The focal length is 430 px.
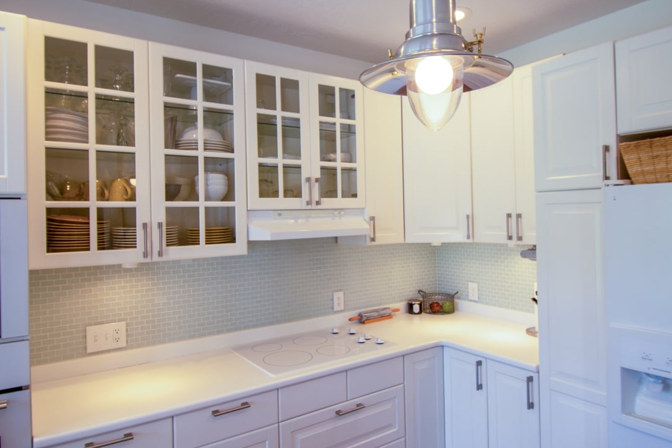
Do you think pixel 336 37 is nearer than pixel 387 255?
Yes

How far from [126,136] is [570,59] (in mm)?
1881

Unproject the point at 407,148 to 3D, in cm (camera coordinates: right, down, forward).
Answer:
(44, -46, 264)

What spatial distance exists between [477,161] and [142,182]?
176 centimetres

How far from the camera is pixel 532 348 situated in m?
2.19

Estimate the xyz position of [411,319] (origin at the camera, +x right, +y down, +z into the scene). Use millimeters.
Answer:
(504, 636, 2841)

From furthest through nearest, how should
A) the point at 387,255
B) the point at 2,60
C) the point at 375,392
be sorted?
the point at 387,255 → the point at 375,392 → the point at 2,60

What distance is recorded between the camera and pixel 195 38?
224cm

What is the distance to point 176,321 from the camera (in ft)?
7.16

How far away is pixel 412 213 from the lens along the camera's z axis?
2.65 m

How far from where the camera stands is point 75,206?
5.52ft

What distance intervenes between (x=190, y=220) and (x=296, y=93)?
0.85m

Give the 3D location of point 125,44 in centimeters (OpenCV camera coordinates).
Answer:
(-87, -74, 179)

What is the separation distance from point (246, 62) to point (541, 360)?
1953 millimetres

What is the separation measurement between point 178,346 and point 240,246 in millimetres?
622

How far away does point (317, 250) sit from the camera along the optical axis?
2.66 m

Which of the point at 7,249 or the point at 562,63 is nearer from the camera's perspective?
the point at 7,249

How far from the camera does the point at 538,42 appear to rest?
2.52m

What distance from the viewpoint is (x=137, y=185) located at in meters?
1.81

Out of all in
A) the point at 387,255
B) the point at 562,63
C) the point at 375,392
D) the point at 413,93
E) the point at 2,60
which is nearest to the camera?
the point at 413,93

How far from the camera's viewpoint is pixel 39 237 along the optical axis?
1615 mm

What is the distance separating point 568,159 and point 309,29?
1447mm
